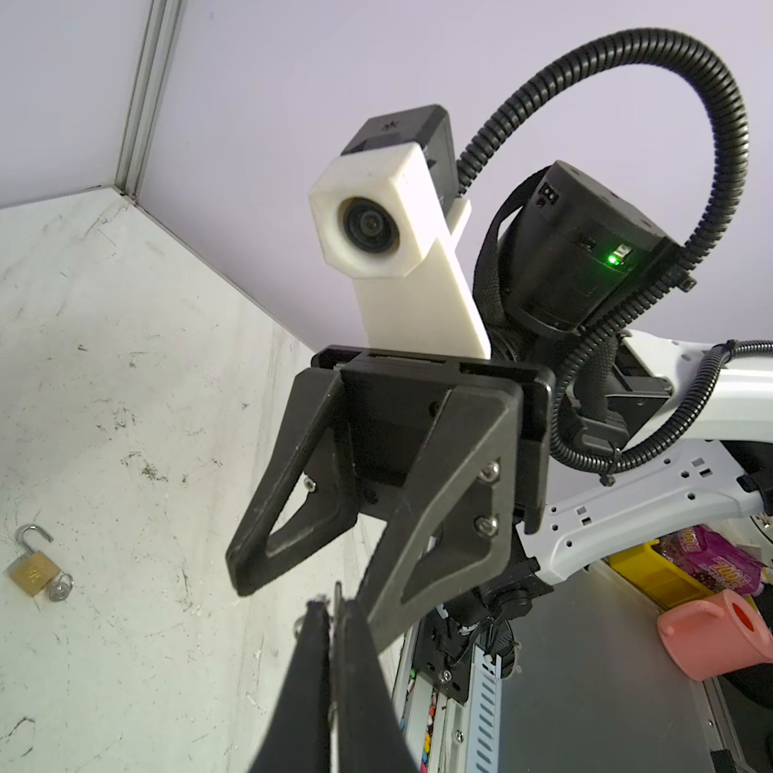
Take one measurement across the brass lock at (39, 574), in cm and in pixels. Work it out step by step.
Actual span ≈ 6.3 cm
Opposite edges: (18, 531), (52, 600)
Span in the image = √((52 - 18)² + (600 - 531)²) = 77 px
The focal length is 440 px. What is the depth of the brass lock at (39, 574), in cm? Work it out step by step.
Distance = focal length × actual span / span in the image = 440 × 6.3 / 77 = 36.0 cm
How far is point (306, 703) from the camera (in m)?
0.066
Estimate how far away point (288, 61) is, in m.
0.616
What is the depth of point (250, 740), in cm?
36.0
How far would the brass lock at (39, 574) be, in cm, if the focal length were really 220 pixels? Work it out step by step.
Distance = focal length × actual span / span in the image = 220 × 6.3 / 77 = 18.0 cm
